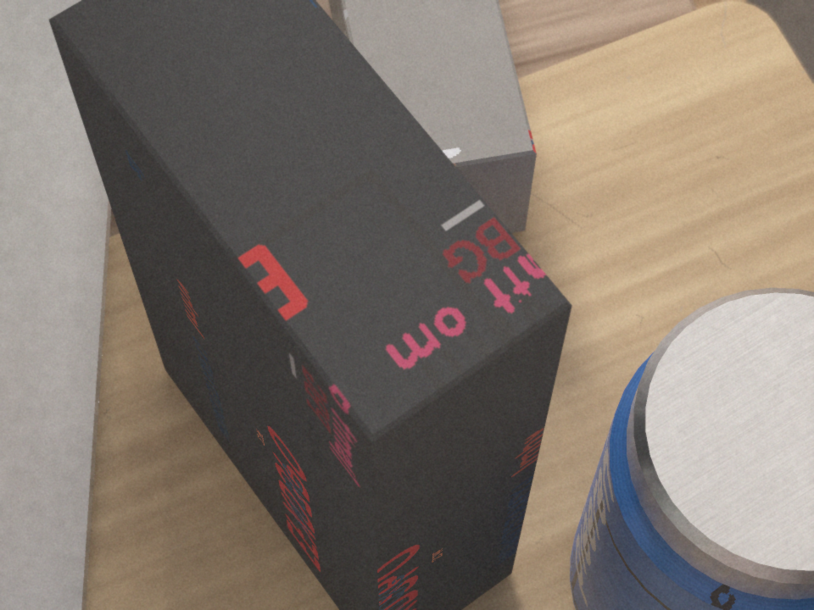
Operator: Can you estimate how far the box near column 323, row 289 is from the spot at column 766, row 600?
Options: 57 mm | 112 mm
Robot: 112 mm
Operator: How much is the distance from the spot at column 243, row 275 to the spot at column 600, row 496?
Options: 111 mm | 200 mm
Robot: 111 mm
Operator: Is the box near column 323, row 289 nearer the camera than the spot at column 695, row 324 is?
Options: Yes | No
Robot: Yes
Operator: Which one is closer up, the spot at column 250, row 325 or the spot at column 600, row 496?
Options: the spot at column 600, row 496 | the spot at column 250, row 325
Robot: the spot at column 250, row 325
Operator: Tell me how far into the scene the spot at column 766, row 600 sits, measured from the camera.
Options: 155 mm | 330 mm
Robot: 330 mm
